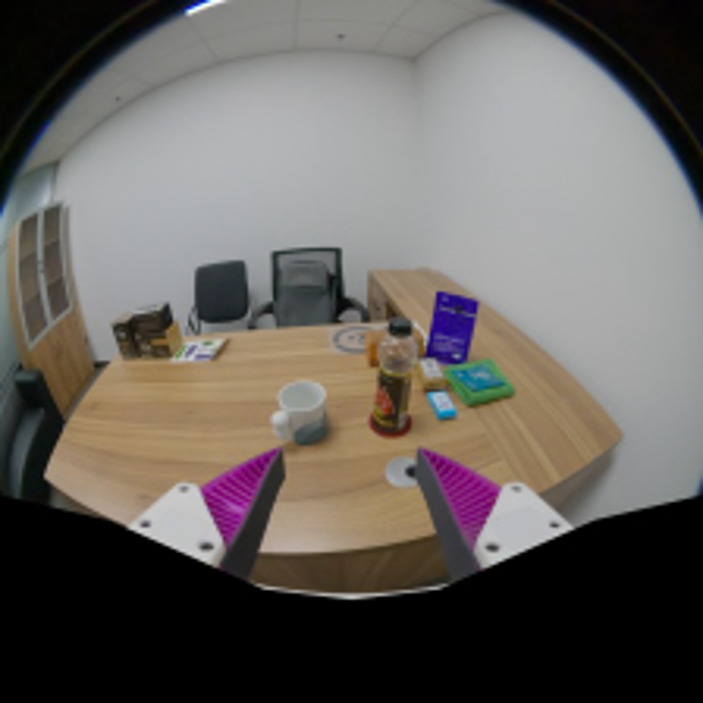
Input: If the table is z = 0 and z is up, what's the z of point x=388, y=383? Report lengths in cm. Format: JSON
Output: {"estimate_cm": 13}
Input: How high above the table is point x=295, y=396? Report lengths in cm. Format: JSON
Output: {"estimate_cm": 7}
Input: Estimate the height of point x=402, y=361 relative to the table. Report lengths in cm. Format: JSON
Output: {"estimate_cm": 17}
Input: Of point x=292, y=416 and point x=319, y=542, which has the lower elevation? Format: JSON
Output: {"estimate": "point x=319, y=542"}
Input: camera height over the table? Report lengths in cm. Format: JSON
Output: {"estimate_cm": 42}
